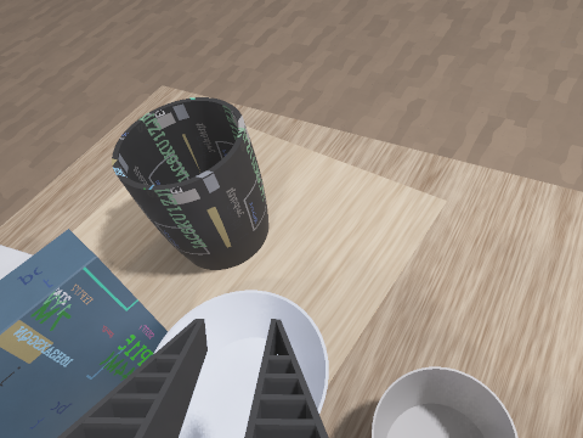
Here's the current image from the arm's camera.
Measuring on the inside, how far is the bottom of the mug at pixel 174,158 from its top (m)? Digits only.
0.102
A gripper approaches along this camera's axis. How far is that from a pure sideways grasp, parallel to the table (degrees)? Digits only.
49
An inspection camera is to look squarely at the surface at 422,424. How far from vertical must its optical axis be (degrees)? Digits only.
0
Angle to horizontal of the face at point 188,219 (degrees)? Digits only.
88
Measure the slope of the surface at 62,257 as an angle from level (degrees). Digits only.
0
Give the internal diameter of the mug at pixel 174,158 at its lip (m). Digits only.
0.087
